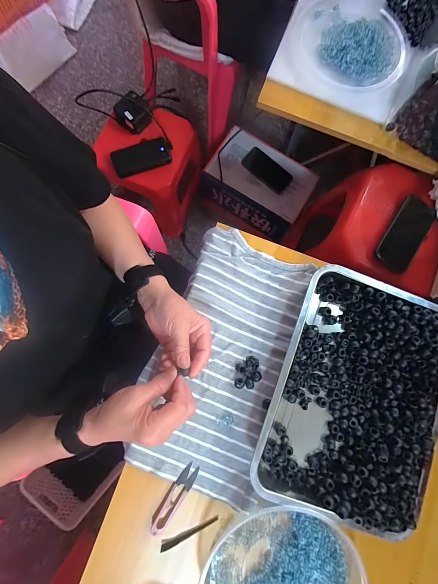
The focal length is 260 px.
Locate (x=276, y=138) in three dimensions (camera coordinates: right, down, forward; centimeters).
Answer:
(24.3, -64.5, 108.9)

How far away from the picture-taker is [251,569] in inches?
14.72

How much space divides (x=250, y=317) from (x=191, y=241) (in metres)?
0.629

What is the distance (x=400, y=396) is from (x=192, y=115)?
1162 mm

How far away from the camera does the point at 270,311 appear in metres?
0.428

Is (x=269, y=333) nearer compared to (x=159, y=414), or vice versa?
(x=159, y=414)

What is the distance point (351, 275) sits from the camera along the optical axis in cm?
40.5

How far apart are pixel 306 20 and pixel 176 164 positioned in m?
0.415

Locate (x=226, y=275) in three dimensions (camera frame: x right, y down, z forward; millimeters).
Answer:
(12, -27, 431)

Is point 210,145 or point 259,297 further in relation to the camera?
point 210,145

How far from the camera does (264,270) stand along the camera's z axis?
1.440ft

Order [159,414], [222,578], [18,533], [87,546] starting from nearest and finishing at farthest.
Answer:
[159,414]
[222,578]
[87,546]
[18,533]

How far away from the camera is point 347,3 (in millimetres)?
559

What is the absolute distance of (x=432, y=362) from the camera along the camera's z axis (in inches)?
15.23

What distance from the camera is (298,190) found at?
863mm

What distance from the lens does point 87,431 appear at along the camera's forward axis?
0.306 m

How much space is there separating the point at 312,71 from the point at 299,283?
1.472ft

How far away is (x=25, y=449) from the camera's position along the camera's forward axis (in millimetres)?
306

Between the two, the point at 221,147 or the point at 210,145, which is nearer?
the point at 221,147

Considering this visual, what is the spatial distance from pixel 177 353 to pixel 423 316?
1.226 ft

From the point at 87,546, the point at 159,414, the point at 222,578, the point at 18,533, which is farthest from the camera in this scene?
the point at 18,533

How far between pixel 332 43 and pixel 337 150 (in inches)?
12.95

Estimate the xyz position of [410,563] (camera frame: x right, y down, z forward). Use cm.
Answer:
(29.5, 41.9, 40.1)
